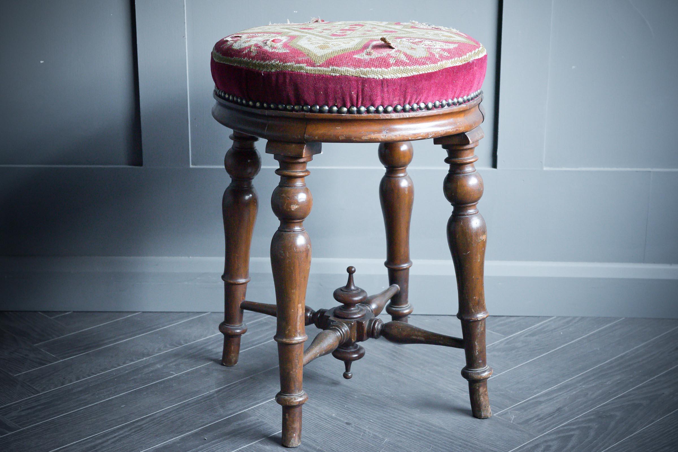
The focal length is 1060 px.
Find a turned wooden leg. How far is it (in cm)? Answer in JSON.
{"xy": [290, 276], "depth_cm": 130.2}
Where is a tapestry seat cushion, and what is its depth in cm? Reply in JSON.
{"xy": [348, 68], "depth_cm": 121.8}
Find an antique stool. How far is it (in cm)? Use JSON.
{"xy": [351, 110], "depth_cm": 123.7}
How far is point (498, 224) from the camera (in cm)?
176.2
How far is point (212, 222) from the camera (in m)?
1.771
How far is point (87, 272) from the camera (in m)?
1.774
